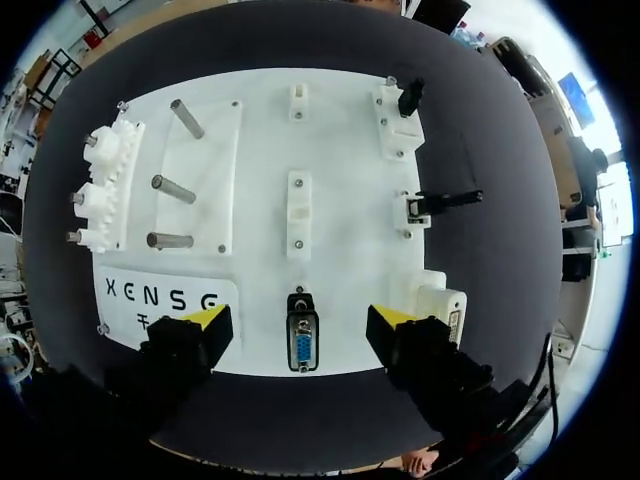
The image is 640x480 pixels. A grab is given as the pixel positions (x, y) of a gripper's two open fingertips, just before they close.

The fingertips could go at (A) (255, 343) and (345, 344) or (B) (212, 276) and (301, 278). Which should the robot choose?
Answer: A

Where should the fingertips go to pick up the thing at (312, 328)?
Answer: [[269, 326], [332, 325]]

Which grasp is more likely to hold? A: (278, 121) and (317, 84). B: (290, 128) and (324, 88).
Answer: A

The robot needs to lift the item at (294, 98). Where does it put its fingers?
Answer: [[277, 100], [322, 102]]

